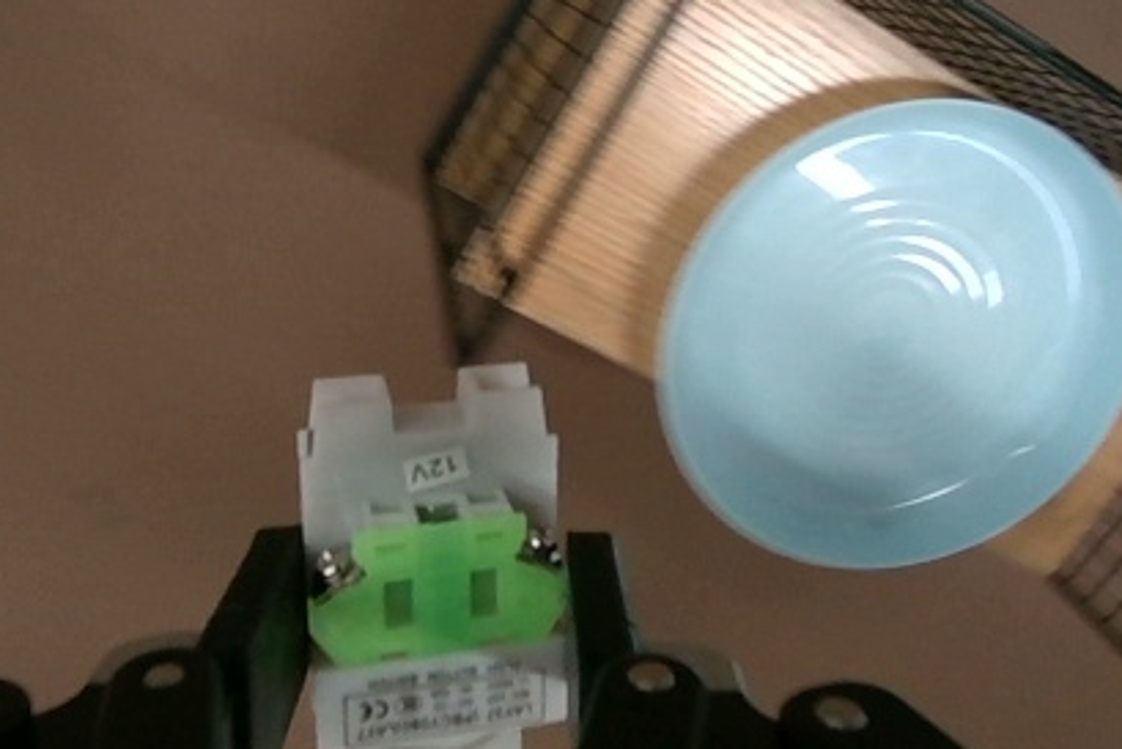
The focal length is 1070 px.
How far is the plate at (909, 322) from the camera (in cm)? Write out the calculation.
Actual size ≈ 18.5 cm
Edges: (721, 515), (1086, 151)
Apparent size = √((1086 - 721)² + (515 - 151)²) = 515 px
Depth = focal length × actual size / apparent size = 1070 × 18.5 / 515 = 38.4 cm
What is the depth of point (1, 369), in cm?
54.3
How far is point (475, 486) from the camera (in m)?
0.150
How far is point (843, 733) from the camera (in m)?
0.105
